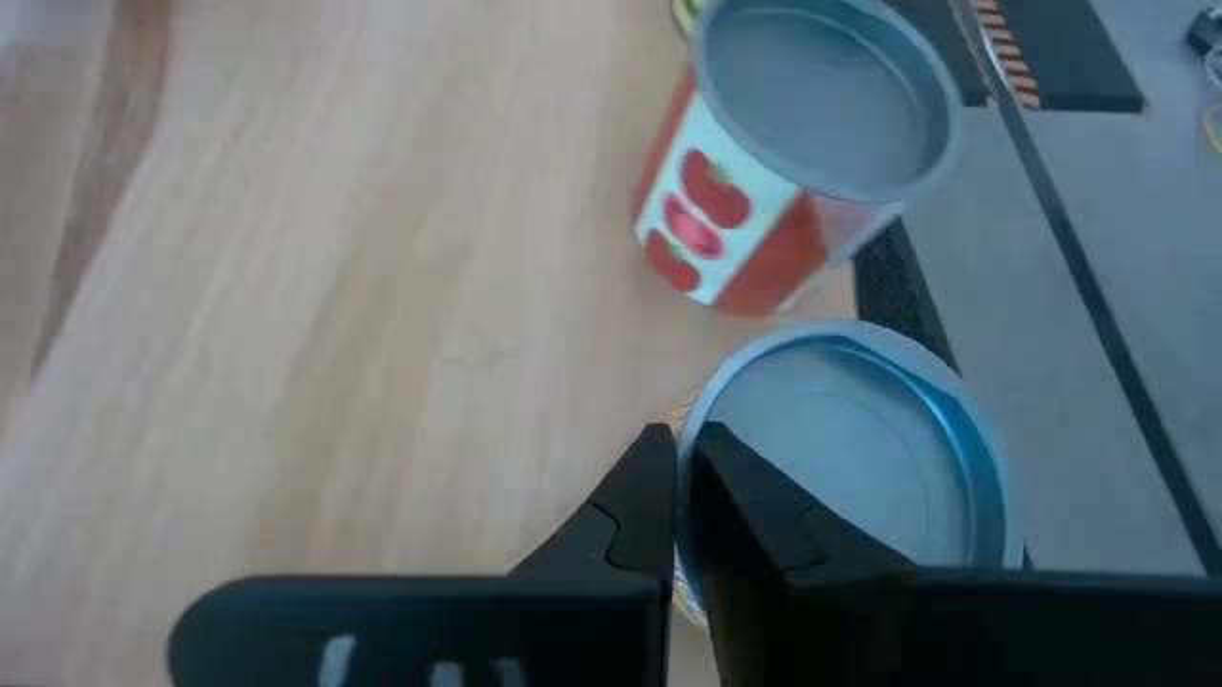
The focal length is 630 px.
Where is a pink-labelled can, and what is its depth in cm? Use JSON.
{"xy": [808, 140], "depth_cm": 12.0}
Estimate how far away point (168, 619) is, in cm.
11.3
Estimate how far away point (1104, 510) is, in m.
1.246
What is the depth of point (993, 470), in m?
0.115
